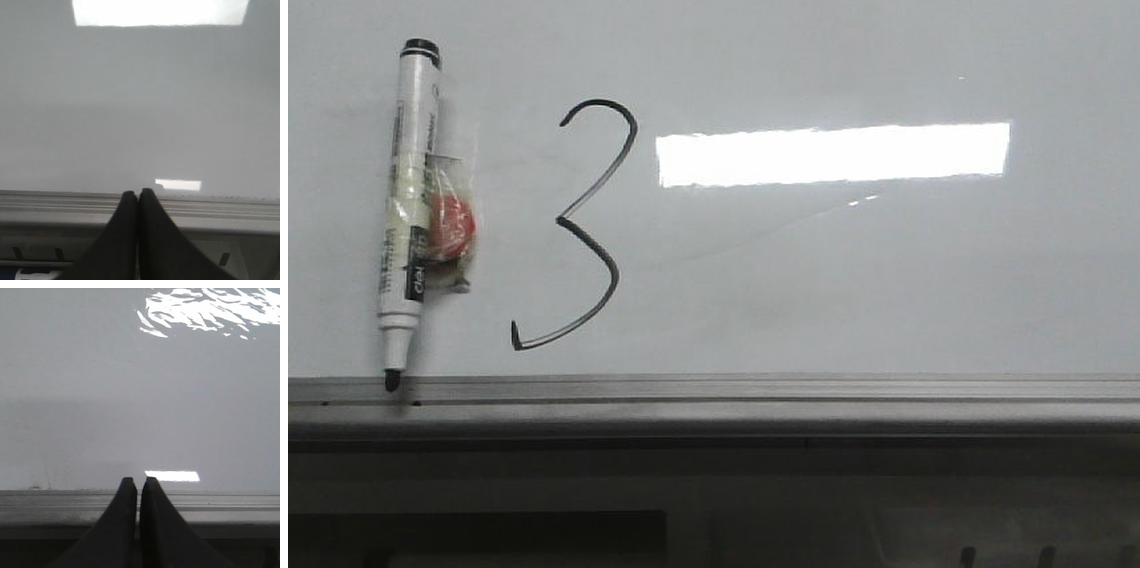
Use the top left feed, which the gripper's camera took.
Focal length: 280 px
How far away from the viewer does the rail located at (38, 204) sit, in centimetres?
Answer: About 17.3 cm.
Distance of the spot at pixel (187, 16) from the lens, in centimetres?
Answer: About 19.0 cm.
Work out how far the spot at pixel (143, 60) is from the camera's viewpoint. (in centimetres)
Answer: About 18.8 cm.
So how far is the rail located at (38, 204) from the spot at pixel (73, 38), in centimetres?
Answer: About 10.7 cm.
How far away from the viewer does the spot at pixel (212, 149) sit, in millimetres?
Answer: About 187 mm.
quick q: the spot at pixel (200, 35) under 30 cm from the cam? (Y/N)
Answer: Y.
